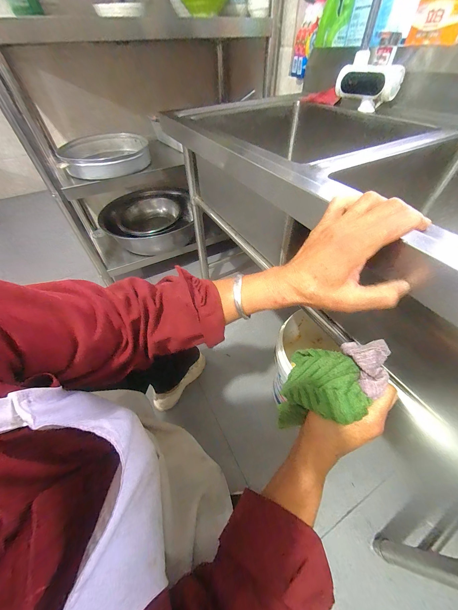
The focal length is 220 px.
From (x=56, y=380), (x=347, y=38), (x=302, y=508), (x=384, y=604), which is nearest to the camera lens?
(x=56, y=380)

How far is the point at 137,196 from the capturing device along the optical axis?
1403mm

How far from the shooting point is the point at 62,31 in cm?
63.6

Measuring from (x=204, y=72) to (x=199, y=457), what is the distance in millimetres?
1639

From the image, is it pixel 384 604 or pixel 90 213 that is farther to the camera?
pixel 90 213

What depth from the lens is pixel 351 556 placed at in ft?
2.015

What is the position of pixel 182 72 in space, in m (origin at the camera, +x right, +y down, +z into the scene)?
(-0.230, -1.136, 1.097)

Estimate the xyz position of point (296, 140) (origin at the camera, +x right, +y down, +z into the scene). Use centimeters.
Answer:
(25.3, -61.9, 84.2)

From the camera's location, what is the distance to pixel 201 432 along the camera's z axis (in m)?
0.819

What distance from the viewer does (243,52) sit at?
1.091 metres

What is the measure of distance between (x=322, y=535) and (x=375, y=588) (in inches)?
5.68

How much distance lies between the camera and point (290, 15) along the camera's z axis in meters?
0.826

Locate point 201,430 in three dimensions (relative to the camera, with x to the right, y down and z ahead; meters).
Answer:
(-0.102, 0.461, 0.823)

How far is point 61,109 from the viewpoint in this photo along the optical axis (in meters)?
1.049

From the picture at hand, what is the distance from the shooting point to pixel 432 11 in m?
0.538

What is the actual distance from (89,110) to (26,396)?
57.00 inches

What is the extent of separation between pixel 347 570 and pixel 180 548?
601 mm

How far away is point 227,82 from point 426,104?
1.118 m

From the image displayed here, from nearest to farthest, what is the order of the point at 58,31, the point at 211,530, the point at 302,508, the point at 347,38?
the point at 302,508 < the point at 211,530 < the point at 58,31 < the point at 347,38

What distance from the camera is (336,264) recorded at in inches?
8.98

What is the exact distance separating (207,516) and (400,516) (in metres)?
0.641

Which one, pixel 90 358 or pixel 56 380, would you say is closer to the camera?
pixel 56 380

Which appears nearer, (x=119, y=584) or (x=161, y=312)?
(x=119, y=584)
